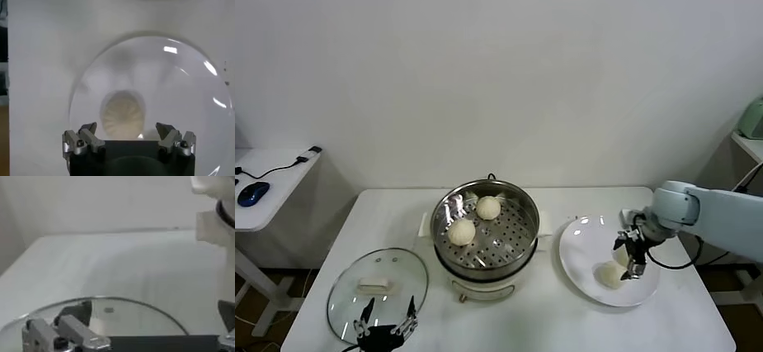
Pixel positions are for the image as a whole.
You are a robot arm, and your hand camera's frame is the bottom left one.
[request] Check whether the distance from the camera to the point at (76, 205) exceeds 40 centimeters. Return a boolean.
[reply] True
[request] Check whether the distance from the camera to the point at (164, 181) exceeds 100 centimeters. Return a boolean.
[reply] False
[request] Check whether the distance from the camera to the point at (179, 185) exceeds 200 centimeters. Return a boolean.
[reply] False
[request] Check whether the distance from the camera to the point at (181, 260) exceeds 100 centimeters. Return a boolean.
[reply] False
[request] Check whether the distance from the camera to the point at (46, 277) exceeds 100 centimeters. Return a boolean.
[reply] False
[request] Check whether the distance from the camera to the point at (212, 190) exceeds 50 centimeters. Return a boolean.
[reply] False
